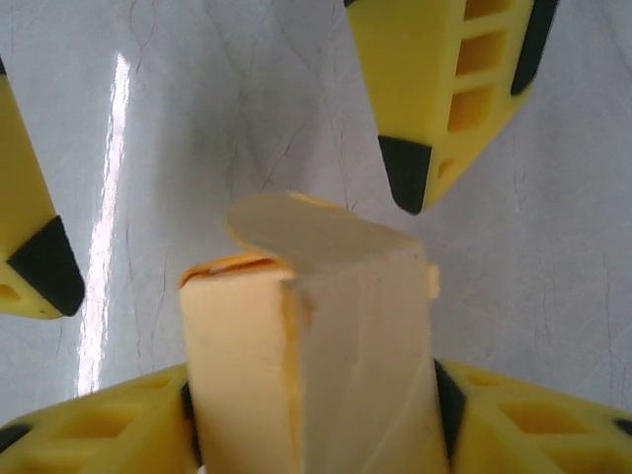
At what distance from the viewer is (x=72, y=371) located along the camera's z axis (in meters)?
0.170

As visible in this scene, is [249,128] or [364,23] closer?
[364,23]

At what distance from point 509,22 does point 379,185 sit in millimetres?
105

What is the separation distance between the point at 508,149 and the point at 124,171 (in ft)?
0.578

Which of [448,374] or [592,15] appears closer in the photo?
[448,374]

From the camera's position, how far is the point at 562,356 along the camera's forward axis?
0.597ft

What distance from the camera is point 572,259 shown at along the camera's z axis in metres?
0.183

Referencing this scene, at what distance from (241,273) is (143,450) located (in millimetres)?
32

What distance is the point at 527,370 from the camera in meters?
0.181

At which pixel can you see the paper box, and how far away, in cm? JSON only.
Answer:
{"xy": [307, 346], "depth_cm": 6.2}

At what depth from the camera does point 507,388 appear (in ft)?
0.242

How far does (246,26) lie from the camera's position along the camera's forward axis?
0.175 metres

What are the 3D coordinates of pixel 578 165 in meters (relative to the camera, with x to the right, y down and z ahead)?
(0.127, -0.035, 0.183)

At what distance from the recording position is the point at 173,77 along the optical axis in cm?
17.3

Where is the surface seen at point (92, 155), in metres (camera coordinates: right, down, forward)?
(-0.097, -0.037, 0.171)

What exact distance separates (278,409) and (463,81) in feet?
0.241

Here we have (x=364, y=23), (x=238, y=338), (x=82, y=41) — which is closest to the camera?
(x=238, y=338)

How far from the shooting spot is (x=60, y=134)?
17.0 cm
